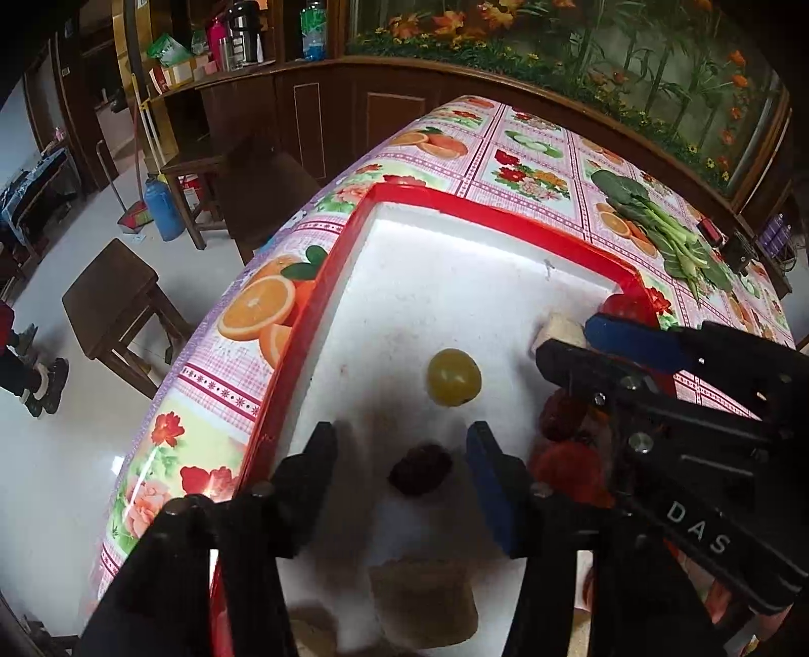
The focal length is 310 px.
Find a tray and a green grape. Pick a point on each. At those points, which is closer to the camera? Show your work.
Tray: at (425, 270), depth ≈ 18.0 cm
Green grape: at (453, 375), depth ≈ 12.8 cm
Comparison: 12.8 < 18.0
Closer: green grape
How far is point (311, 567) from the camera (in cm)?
10.0
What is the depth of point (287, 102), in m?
0.861
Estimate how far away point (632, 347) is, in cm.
11.3
